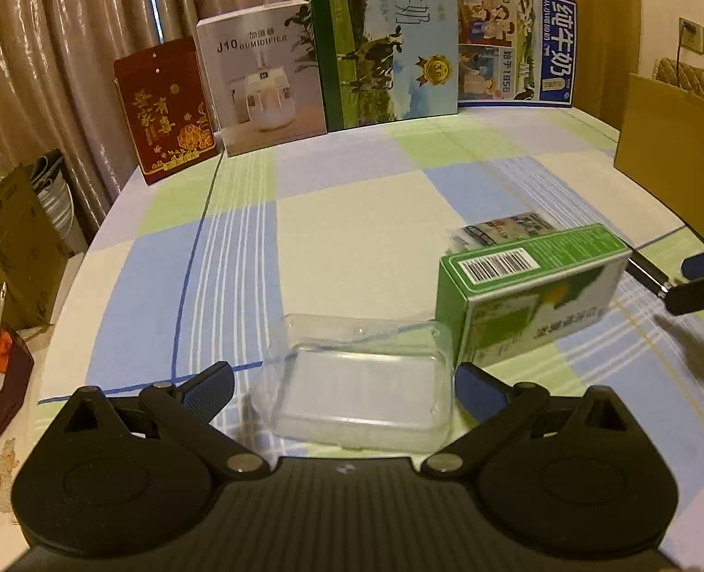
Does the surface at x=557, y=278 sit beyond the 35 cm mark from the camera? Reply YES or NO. NO
